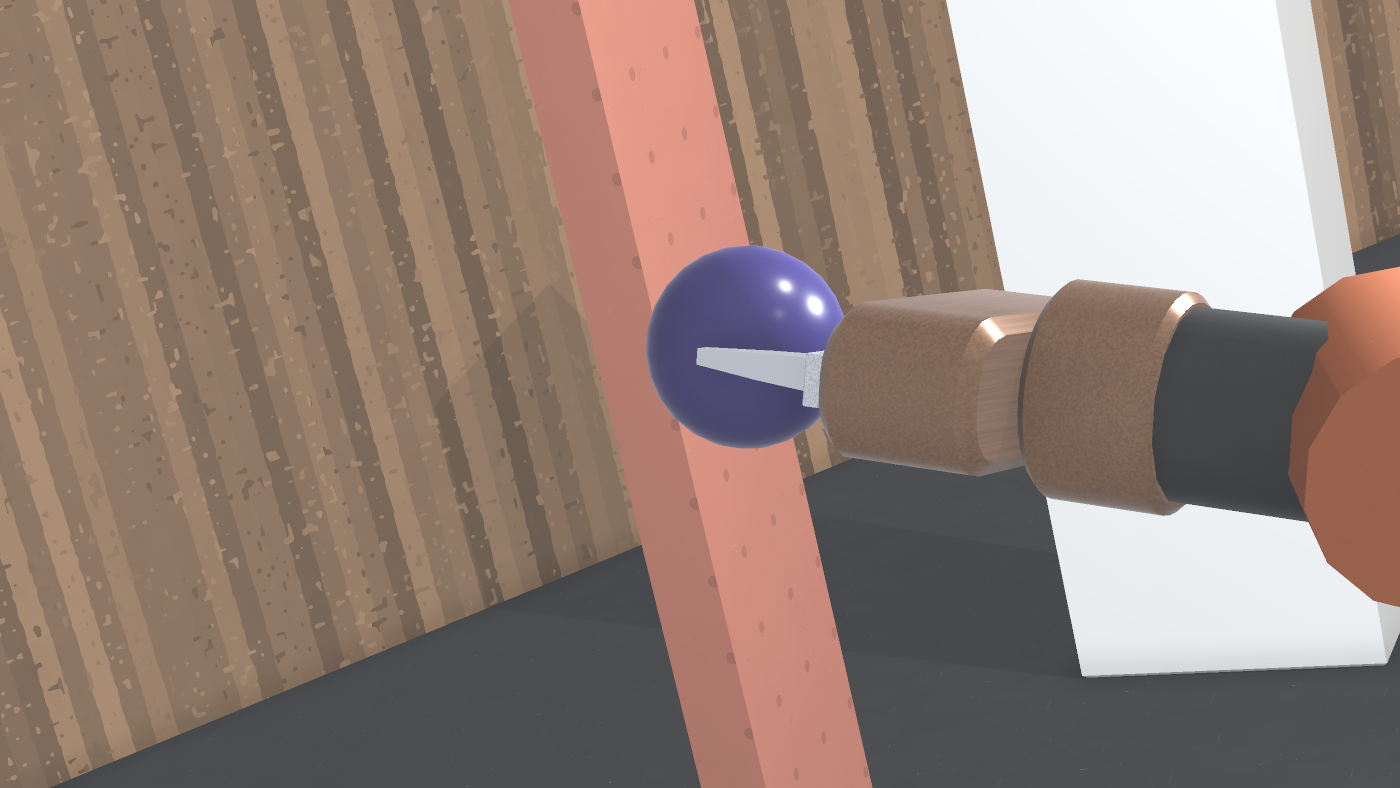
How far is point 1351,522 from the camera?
81.7 cm

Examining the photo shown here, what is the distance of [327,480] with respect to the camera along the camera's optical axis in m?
3.413

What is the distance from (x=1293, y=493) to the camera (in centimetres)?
84.9

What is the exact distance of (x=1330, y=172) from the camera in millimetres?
2769

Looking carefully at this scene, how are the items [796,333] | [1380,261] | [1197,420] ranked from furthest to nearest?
[1380,261] > [796,333] > [1197,420]

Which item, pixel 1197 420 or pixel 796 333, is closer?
pixel 1197 420

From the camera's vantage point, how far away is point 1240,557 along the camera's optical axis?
283.5cm

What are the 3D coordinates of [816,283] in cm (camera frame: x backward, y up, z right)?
(-94.8, 3.6, 3.8)

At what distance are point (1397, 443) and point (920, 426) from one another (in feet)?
0.453

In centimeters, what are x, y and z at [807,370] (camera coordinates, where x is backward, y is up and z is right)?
(-88.4, 0.7, 3.2)

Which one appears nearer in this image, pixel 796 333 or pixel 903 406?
pixel 903 406

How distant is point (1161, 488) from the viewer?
2.871 ft

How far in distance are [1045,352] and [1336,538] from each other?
108 mm

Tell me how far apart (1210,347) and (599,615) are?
2599 millimetres

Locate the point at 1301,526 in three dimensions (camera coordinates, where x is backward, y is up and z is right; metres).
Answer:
(-2.799, -0.127, 0.575)

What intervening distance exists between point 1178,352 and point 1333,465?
0.226 ft

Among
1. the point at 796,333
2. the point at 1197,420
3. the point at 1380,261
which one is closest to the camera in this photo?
the point at 1197,420

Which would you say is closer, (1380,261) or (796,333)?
(796,333)

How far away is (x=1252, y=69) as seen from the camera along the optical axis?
8.727ft

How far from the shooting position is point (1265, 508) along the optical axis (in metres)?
0.862

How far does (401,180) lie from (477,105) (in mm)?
129

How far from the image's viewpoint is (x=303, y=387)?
3.381m

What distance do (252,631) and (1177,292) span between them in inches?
102.97
